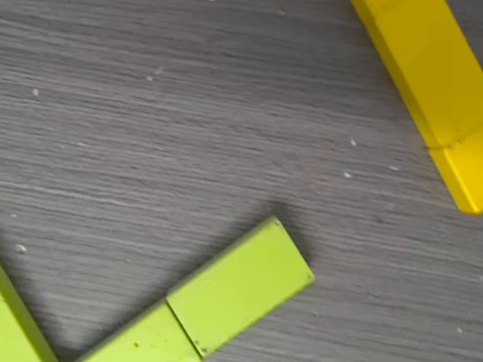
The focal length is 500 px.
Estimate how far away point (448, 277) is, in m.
0.229
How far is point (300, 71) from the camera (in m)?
0.235
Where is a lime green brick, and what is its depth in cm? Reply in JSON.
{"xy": [148, 356], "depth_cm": 22.3}
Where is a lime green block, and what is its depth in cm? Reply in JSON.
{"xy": [257, 272], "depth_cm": 22.1}
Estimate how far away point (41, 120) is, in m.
0.244
